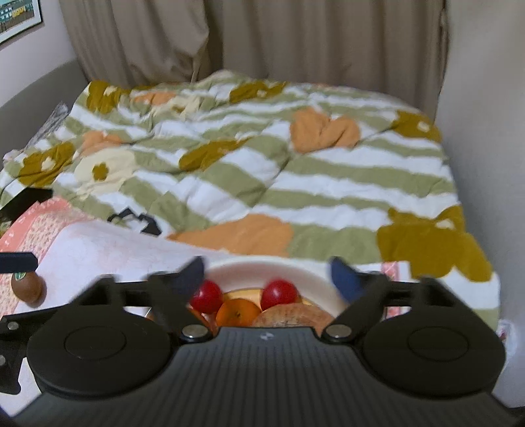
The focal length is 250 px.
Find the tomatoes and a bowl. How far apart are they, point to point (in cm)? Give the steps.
Tomatoes: pixel (279, 293), depth ≈ 17.4 cm
Bowl: pixel (308, 272), depth ≈ 19.1 cm
Gap in the image plane ≈ 2.7 cm
Depth gap = 19.1 - 17.4 = 1.7 cm
Total distance = √(gap in the image plane² + depth gap²) = √(2.7² + 1.7²) = 3.2 cm
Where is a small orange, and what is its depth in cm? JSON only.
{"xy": [238, 313], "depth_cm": 16.9}
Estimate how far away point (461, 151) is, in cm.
67.7
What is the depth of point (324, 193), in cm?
55.5
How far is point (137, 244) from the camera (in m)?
0.28
